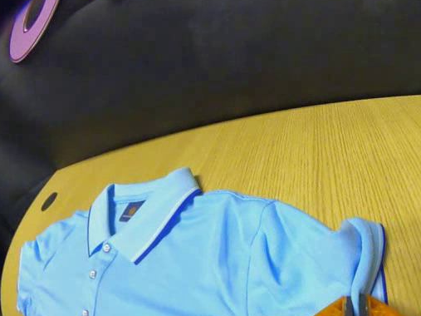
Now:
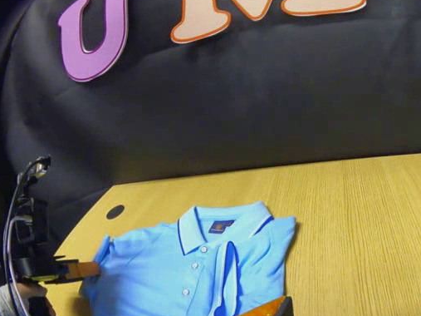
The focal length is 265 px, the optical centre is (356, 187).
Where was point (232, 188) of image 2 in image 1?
[164, 155]
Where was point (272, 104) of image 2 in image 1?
[213, 37]
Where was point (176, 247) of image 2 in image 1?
[83, 245]
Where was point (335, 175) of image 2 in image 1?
[300, 126]
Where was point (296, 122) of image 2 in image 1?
[245, 58]
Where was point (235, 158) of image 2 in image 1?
[171, 117]
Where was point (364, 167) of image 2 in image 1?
[344, 114]
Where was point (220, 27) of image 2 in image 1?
out of view
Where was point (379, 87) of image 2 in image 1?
[362, 6]
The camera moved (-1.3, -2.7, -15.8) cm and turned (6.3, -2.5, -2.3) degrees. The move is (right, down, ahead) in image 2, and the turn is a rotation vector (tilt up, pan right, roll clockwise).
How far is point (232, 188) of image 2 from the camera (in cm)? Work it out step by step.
Same point in image 1: (164, 155)
Lens distortion: too large to triangulate
Estimated depth ≈ 45.9 cm
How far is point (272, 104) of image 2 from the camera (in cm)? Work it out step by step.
Same point in image 1: (213, 37)
Lens distortion: too large to triangulate
Estimated depth ≈ 44.4 cm
